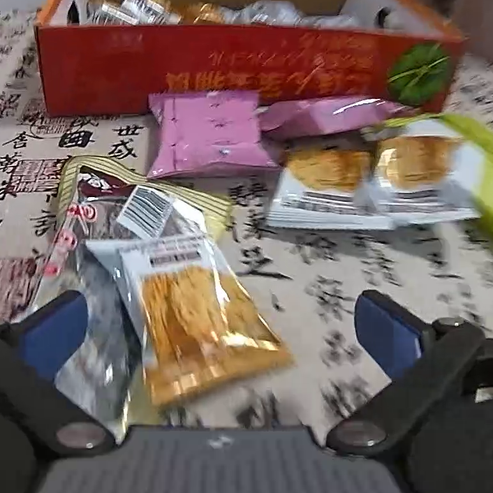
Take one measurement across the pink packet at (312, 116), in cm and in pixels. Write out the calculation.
Real span: about 9.3 cm
Opposite edges: (259, 123), (404, 105)
Apparent span = sqrt((404 - 259)^2 + (123 - 105)^2) = 146 px
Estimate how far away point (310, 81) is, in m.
0.332
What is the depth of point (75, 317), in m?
0.126
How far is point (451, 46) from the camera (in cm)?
32.8
